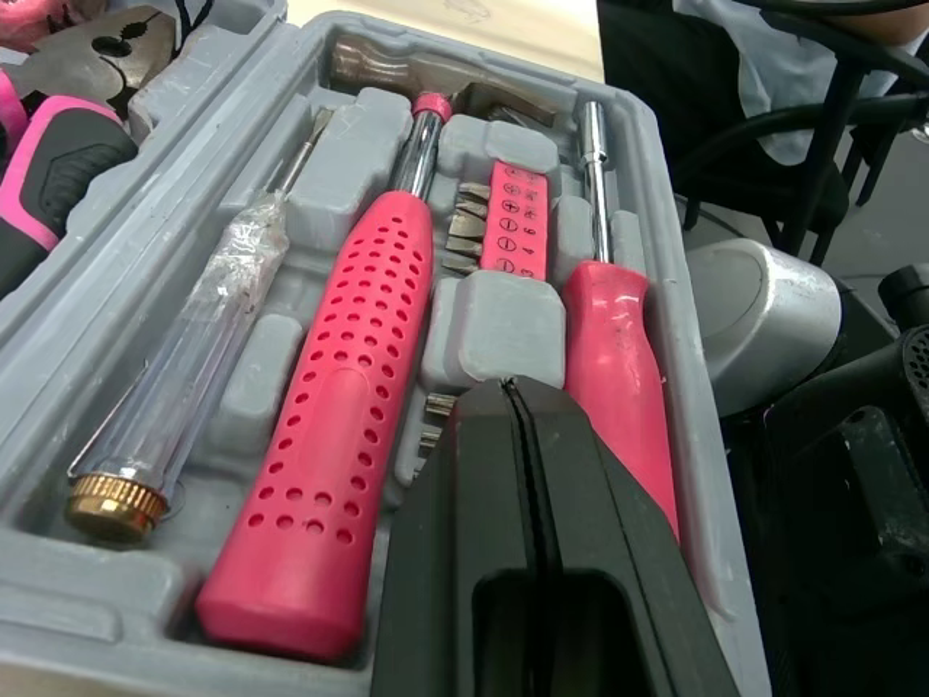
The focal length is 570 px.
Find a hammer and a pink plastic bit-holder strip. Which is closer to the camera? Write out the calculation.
Hammer: at (350, 394), depth: about 9.3 cm
Pink plastic bit-holder strip: at (511, 218), depth: about 13.8 cm
Compare the depths: 9.3 < 13.8
Answer: hammer
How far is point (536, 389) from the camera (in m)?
0.091
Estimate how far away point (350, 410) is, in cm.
9.2
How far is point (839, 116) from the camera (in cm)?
71.5
